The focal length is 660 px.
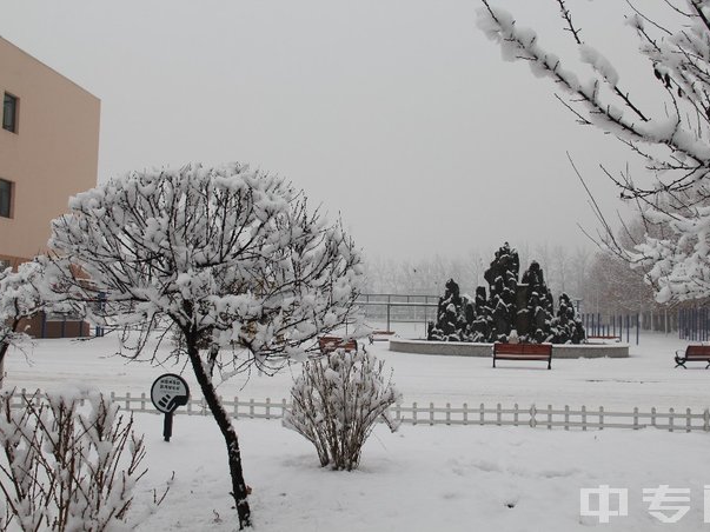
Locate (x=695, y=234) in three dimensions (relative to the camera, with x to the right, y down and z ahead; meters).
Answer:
(2.45, -0.22, 4.73)

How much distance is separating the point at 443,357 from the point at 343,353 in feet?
57.7

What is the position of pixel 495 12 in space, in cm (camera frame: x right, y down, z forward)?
(68, -122, 317)

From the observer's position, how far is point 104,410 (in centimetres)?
417

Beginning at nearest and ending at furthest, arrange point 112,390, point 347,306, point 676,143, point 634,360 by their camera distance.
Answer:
1. point 676,143
2. point 347,306
3. point 112,390
4. point 634,360

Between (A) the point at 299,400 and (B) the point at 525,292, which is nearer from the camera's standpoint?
(A) the point at 299,400

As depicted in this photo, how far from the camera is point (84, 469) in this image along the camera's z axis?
788 centimetres

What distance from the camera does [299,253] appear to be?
6.57 metres

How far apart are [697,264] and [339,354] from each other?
13.3 feet

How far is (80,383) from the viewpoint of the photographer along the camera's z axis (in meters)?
4.15

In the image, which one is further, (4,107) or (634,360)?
(4,107)

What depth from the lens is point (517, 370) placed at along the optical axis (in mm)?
20848

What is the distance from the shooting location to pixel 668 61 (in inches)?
151

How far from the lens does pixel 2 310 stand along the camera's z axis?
396 inches

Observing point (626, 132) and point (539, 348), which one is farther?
point (539, 348)

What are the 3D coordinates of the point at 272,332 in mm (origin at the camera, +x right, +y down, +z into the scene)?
(-785, 633, 6295)

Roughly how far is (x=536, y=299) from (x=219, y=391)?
16.5 metres

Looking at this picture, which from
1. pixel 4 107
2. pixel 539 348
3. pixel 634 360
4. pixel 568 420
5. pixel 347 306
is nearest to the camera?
pixel 347 306

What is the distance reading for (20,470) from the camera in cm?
369

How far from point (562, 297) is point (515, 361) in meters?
7.10

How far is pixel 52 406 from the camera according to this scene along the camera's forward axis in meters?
4.05

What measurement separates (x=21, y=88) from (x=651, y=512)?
32.6m

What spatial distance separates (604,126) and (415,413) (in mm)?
8210
